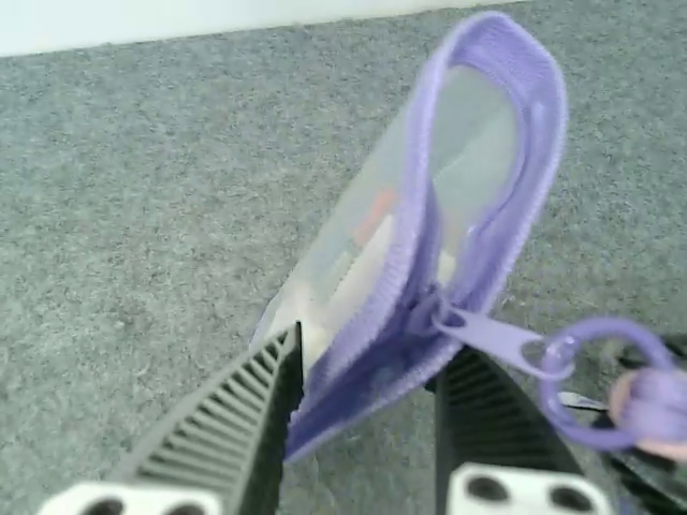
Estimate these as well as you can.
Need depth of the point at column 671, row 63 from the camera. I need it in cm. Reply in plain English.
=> The camera sees the point at column 671, row 63 at a depth of 49.6 centimetres.
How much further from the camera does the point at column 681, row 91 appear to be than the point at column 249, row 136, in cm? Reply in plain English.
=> The distance from the camera to the point at column 681, row 91 exceeds that to the point at column 249, row 136 by 9.2 centimetres.
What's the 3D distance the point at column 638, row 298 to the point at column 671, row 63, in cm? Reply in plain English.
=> A straight line from the point at column 638, row 298 to the point at column 671, row 63 would be 29.4 centimetres long.
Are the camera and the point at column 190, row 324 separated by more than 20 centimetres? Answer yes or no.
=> yes
